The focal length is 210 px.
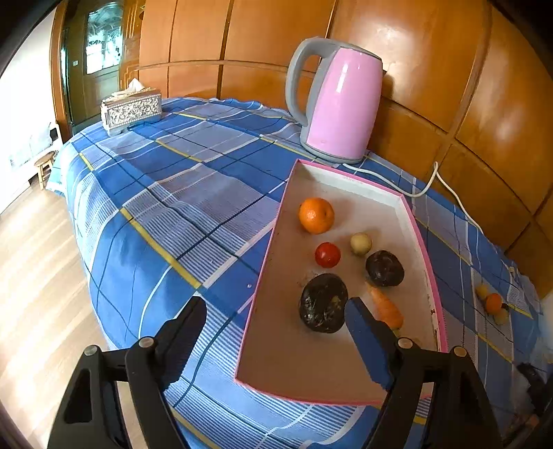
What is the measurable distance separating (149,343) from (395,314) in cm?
19.0

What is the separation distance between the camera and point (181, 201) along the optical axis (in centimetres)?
24.4

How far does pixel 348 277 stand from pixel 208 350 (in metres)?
0.151

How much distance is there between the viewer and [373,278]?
0.652 ft

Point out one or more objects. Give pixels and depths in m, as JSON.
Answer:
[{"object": "small red fruit", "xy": [328, 255], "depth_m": 0.198}, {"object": "shallow pink-rimmed tray", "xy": [293, 362], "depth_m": 0.145}, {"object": "pale round fruit", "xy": [361, 243], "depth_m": 0.219}, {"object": "larger dark fruit", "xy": [323, 303], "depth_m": 0.151}, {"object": "pink kettle", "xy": [340, 103], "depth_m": 0.307}, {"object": "carrot", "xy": [385, 305], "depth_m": 0.175}]

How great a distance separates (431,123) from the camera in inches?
14.11

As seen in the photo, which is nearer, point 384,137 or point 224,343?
point 224,343

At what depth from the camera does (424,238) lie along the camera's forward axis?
0.954ft

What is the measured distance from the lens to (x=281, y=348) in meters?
0.152

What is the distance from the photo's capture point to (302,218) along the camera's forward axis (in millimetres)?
226

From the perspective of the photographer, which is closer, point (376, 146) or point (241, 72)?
point (376, 146)

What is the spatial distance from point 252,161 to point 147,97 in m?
0.382

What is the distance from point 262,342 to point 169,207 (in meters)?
0.187

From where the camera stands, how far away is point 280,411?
0.427 ft

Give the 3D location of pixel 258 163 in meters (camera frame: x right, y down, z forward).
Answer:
(-0.029, -0.130, 0.339)

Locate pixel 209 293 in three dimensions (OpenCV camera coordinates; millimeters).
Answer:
(-57, 45, 174)

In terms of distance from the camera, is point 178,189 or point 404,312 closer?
point 404,312

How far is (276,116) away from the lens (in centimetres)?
53.2
